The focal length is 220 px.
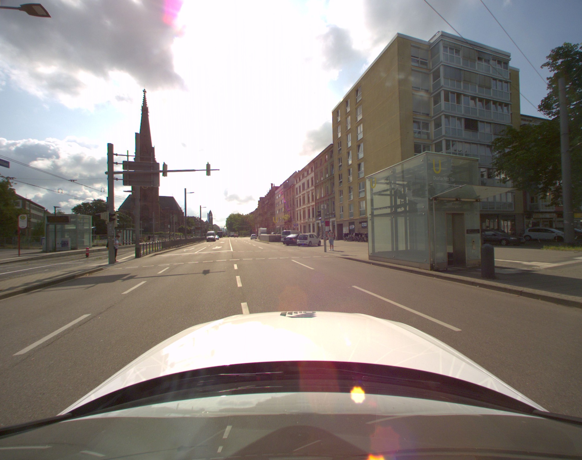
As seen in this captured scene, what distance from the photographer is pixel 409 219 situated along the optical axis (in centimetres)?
877

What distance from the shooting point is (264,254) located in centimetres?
1464

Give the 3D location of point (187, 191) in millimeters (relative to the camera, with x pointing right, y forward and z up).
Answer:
(-17715, 35937, 6139)

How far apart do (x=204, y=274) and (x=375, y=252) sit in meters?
7.85

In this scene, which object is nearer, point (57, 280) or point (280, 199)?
point (57, 280)

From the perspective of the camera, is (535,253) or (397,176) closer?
(397,176)

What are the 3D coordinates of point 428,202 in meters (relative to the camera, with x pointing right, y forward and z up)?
(5.08, 8.30, 0.98)

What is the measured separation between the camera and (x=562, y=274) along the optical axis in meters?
6.92

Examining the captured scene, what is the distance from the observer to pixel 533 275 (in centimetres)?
674

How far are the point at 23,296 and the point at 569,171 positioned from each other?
2789 centimetres

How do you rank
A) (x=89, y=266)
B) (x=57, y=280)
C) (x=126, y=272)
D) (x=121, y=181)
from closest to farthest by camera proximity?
(x=57, y=280) → (x=126, y=272) → (x=89, y=266) → (x=121, y=181)

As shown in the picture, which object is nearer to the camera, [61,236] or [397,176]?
[397,176]

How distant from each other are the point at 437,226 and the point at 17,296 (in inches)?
565

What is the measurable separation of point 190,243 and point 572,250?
134ft

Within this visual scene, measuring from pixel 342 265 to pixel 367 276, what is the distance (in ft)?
7.94

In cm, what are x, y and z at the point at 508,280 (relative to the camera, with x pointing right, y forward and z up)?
(596, 608, -142)

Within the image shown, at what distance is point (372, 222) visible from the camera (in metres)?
11.0

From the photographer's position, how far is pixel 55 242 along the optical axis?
82.2 feet

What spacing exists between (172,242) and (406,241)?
24258mm

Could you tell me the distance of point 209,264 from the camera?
34.6 ft

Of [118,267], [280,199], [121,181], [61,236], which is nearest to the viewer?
[118,267]

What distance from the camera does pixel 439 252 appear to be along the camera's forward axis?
10.2 metres

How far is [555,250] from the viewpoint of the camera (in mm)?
12510
